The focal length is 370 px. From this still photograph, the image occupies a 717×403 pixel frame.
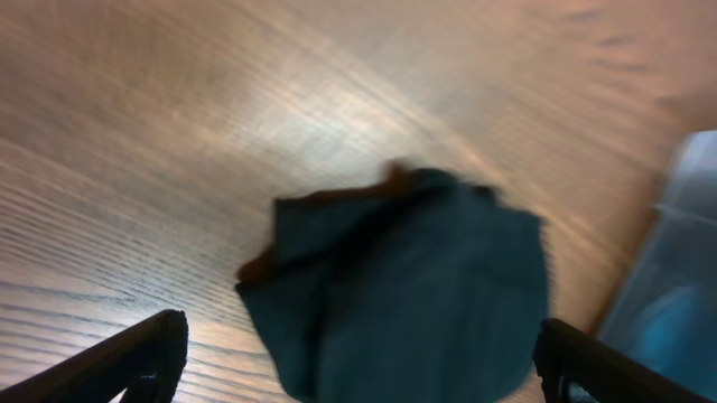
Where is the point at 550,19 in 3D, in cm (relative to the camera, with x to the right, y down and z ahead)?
(12.1, -11.6, 22.8)

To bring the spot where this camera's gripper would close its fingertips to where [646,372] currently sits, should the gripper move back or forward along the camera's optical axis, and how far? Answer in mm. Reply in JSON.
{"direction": "back", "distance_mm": 30}

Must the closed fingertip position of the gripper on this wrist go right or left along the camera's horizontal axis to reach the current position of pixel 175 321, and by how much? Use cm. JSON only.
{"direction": "left", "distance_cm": 4.5}

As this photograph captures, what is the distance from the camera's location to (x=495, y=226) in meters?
0.21

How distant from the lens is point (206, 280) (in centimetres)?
19.5

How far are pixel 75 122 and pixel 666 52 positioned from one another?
0.38 meters

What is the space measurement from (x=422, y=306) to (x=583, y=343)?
0.12m

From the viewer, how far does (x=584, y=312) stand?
0.986 ft

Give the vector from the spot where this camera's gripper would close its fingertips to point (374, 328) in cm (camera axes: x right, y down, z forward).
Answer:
(0.8, 2.8, 8.3)

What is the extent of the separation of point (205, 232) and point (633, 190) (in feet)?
1.04

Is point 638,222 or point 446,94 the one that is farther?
point 638,222

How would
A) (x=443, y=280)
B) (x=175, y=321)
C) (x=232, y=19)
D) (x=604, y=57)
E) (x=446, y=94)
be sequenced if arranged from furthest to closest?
(x=604, y=57) > (x=446, y=94) > (x=443, y=280) > (x=232, y=19) > (x=175, y=321)

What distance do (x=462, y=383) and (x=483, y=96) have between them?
0.17 metres

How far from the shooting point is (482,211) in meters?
0.20

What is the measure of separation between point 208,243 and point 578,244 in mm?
265

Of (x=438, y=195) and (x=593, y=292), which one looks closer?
(x=438, y=195)

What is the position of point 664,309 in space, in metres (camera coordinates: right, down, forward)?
(0.227, 0.080, 0.267)

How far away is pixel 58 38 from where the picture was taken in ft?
0.50

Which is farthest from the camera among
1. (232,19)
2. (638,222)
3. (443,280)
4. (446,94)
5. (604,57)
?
(638,222)

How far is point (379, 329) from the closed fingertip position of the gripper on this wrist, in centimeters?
9.0

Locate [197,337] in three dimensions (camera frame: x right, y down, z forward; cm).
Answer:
(-9.0, 7.5, 20.0)

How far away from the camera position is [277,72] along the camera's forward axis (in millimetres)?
183

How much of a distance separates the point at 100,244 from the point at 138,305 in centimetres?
3.6

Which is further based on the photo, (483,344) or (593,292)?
(593,292)

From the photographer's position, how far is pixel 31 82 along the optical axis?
0.502 ft

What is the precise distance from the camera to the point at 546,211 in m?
0.26

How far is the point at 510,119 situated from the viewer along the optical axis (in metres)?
0.23
